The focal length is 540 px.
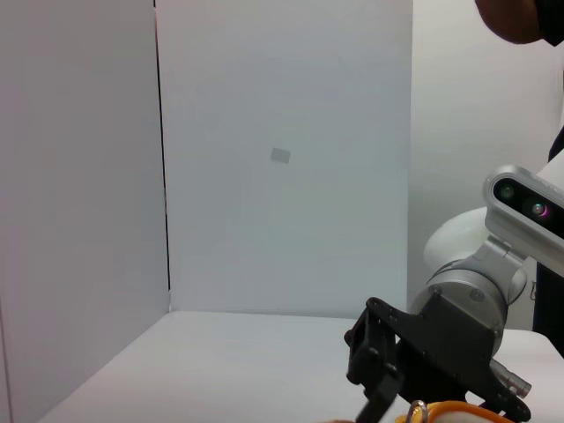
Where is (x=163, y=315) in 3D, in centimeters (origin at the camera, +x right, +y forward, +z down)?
(-19.2, 91.8, 17.4)

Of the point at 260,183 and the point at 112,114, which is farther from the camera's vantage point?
the point at 260,183

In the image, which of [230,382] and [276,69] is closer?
[230,382]

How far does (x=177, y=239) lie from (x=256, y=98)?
277mm

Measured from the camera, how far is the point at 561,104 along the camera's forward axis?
1.557 meters

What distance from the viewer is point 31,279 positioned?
58.7 centimetres

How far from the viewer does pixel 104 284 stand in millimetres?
731

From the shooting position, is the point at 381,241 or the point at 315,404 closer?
the point at 315,404

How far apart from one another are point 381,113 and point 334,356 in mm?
371

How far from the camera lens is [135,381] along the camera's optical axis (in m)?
0.688

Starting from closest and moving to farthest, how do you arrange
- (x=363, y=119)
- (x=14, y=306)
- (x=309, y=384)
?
(x=14, y=306) < (x=309, y=384) < (x=363, y=119)

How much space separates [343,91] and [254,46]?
0.158 metres

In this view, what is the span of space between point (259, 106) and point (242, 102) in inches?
1.11

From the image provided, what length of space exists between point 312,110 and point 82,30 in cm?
35.1

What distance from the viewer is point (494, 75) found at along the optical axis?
5.202 ft

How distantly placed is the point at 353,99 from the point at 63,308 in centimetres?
51.0

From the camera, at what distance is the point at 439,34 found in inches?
63.91

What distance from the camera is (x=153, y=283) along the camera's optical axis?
2.882ft

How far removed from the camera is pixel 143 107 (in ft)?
2.750

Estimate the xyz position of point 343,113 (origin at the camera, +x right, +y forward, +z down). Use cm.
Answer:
(10.5, 84.0, -15.7)

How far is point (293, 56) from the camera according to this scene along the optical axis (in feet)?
2.755

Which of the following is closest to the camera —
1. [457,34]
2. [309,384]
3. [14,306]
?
[14,306]

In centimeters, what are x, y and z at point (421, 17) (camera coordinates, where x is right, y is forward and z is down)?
(44.3, 165.2, -60.1)
